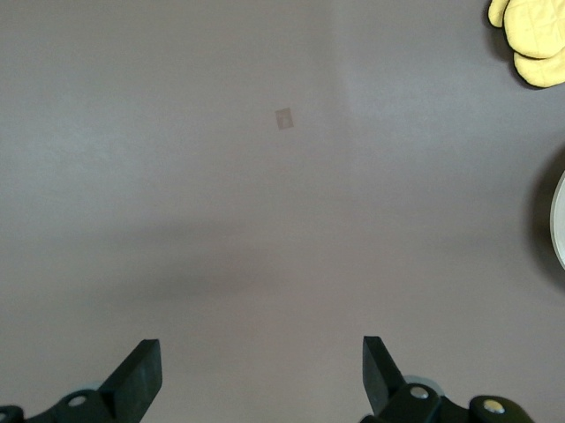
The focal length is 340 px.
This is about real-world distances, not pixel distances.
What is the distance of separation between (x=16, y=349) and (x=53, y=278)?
15.5cm

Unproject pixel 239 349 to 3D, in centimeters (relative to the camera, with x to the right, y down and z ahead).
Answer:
(-7.9, 23.4, 59.4)

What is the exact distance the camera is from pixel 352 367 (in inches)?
23.33

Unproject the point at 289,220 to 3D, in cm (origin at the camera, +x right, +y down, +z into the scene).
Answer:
(0.6, 0.9, 55.6)

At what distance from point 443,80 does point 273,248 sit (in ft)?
1.222

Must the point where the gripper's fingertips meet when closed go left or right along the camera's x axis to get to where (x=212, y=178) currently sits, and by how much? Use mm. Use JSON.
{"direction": "left", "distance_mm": 107}

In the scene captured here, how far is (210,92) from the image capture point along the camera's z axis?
530mm

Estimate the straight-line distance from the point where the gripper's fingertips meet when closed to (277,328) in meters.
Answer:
0.441

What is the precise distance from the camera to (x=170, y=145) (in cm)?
54.4

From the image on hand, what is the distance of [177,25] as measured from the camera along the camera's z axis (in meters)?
0.516

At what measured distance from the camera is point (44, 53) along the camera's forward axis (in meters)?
0.527

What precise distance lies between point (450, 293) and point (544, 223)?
184 mm

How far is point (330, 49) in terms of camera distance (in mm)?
516

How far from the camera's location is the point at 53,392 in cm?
61.6

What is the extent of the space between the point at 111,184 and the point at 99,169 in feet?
0.101

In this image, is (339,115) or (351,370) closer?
(339,115)

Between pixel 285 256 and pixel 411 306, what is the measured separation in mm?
229

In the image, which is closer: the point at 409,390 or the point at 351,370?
the point at 409,390

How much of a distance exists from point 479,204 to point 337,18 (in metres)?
0.363

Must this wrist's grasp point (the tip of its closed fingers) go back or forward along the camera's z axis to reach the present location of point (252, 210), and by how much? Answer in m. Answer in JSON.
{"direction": "forward", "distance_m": 0.391}

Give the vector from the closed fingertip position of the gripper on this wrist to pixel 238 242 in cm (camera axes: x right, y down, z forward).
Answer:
(-6.6, -1.7, 40.0)

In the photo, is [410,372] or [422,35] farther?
[410,372]

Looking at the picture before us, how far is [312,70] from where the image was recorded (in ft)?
1.709

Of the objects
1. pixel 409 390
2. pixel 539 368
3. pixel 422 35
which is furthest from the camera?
pixel 539 368

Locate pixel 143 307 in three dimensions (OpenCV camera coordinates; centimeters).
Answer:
(-24.5, 16.0, 58.8)

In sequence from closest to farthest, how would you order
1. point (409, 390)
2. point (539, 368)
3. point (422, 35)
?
point (409, 390) < point (422, 35) < point (539, 368)

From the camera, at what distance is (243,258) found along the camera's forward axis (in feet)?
1.865
